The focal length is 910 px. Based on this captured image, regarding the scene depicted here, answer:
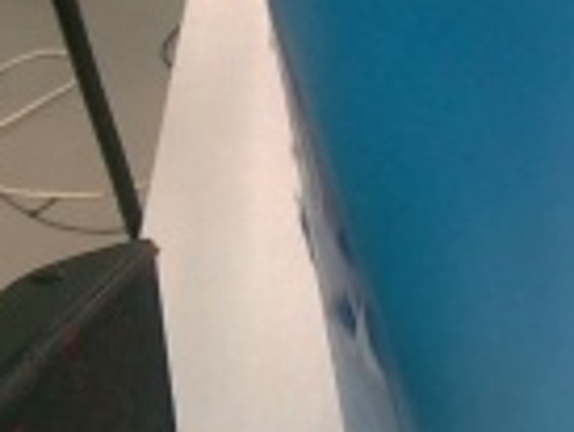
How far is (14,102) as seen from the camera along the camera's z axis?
6.485ft

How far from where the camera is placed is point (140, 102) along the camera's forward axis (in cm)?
178.4

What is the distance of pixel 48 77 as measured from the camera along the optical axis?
202.8cm

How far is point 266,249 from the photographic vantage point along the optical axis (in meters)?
0.213

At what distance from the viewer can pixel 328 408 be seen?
0.172 meters

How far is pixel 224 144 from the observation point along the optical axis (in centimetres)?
25.1

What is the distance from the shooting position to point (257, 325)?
194 millimetres

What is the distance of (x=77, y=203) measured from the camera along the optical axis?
163.8 centimetres

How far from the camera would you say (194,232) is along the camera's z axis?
0.736ft
